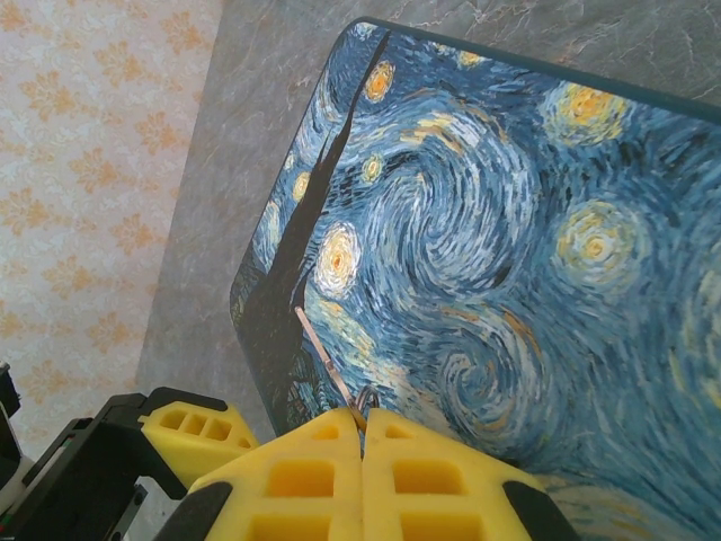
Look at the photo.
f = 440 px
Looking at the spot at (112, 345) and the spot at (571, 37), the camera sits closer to the spot at (571, 37).
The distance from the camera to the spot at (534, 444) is 3.1 inches.
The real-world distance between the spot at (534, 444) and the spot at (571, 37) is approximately 6.3 inches.
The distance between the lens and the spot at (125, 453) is 8.6 inches.
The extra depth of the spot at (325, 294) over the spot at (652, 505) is 2.8 inches.
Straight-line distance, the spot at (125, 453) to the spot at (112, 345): 18.2 inches.
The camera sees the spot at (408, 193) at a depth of 4.5 inches.
